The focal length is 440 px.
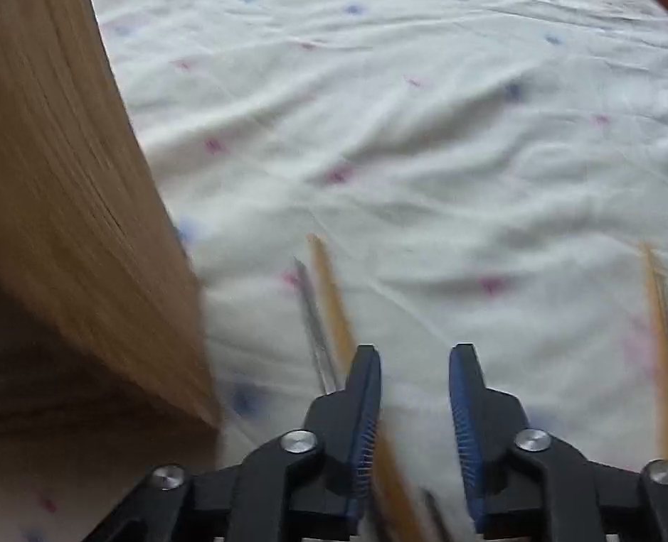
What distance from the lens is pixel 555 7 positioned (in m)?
0.257

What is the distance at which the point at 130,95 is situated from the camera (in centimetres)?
21.5

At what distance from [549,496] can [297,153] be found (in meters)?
0.166

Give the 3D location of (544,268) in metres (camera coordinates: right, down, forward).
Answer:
(0.082, 0.000, 0.158)

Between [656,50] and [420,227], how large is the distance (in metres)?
0.268

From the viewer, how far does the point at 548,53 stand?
0.227 meters

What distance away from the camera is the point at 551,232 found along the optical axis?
166 mm

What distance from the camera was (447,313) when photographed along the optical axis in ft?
0.498

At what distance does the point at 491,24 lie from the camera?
0.792ft

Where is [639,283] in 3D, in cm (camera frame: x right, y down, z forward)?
(12.7, 0.7, 15.2)

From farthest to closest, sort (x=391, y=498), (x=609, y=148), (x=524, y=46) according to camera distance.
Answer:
(x=524, y=46) → (x=609, y=148) → (x=391, y=498)

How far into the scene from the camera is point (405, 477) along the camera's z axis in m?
0.127

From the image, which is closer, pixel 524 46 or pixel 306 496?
pixel 306 496

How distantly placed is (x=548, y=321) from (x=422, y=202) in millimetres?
69

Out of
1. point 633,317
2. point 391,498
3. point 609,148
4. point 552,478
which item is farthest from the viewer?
point 609,148

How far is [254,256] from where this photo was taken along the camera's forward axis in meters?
0.166

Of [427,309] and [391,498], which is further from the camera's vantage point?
[427,309]

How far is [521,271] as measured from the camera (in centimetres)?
15.8

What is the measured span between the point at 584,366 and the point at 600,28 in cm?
26.8

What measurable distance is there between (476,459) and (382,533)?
63 mm

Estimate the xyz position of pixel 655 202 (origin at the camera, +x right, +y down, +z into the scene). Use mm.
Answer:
(157, -33, 171)

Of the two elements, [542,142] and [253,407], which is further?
[542,142]

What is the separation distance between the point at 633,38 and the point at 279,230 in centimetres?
30.4
